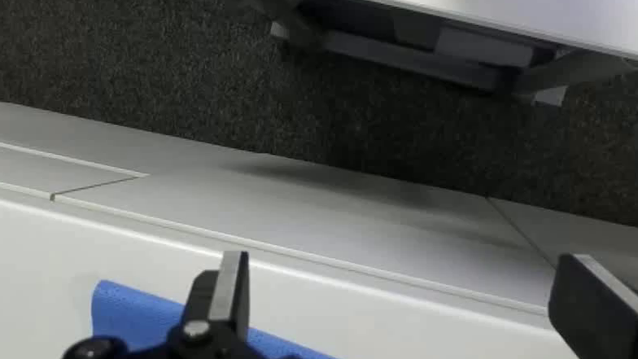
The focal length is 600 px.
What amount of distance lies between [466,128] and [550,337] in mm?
965

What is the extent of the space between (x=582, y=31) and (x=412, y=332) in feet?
1.005

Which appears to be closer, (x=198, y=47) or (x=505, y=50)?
(x=505, y=50)

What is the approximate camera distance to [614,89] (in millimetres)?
1258

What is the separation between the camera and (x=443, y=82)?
129.7 cm

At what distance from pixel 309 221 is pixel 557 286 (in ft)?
1.284

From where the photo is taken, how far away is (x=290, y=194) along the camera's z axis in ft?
2.315

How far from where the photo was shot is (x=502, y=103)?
4.209ft

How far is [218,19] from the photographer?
136.9 centimetres

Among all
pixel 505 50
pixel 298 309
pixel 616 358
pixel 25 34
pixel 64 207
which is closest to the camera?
pixel 616 358

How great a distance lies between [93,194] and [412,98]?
3.058ft

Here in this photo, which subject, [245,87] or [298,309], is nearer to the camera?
[298,309]

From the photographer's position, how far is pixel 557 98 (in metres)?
1.241

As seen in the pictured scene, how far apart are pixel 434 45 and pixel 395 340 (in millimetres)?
928

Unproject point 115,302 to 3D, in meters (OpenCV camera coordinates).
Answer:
(-0.141, 0.085, 0.405)

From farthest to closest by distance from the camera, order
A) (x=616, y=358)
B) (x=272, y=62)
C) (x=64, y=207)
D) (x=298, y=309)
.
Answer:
(x=272, y=62) > (x=64, y=207) > (x=298, y=309) > (x=616, y=358)

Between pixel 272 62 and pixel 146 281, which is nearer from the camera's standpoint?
pixel 146 281

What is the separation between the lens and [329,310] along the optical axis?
0.392m

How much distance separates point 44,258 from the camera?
0.431 meters

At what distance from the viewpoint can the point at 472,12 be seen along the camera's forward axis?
527mm

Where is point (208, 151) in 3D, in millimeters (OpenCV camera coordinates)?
(-191, -49, 1028)

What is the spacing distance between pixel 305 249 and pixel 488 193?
0.938 m

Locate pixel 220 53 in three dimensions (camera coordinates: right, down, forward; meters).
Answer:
(-0.227, -0.288, 1.373)
